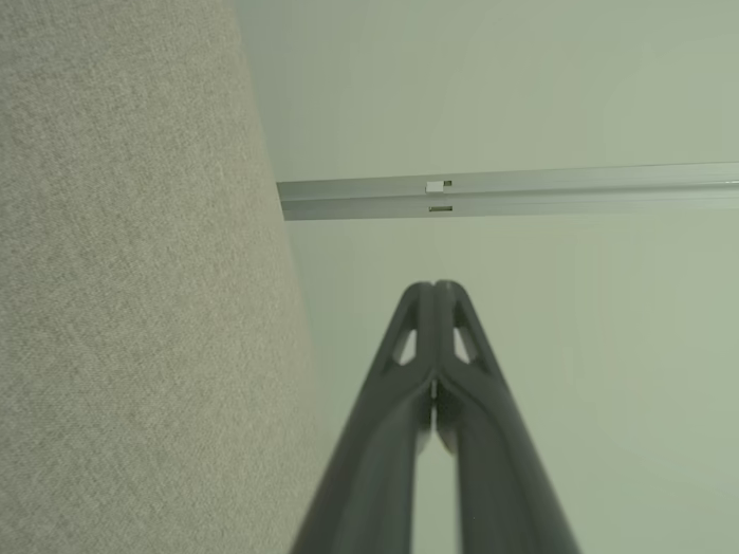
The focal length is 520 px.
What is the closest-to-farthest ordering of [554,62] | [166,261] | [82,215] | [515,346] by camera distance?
1. [82,215]
2. [166,261]
3. [554,62]
4. [515,346]

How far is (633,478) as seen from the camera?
0.973m

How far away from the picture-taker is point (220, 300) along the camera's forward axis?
309 millimetres

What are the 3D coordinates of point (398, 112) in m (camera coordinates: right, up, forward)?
(0.041, 0.221, 0.679)

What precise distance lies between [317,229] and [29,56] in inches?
24.83

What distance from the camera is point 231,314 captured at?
1.056 feet

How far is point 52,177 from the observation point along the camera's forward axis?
0.617 ft

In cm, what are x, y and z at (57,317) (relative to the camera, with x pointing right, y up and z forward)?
(-10.9, -1.4, 19.0)

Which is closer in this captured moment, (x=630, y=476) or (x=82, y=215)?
(x=82, y=215)

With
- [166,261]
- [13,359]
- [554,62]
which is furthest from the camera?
[554,62]

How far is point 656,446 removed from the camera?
0.926 metres

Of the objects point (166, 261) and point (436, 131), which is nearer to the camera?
point (166, 261)

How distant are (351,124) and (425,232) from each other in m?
0.195

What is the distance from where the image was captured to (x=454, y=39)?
619mm

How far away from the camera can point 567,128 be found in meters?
0.656

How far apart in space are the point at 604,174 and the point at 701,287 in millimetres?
263

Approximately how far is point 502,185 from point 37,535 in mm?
650

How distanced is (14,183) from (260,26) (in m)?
0.552

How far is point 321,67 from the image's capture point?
2.171 ft

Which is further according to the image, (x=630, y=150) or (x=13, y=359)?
(x=630, y=150)

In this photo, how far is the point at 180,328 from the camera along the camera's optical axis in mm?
265

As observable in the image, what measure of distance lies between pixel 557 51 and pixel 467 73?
0.371 feet

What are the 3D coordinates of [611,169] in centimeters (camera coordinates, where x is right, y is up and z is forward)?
(33.4, 15.0, 67.4)
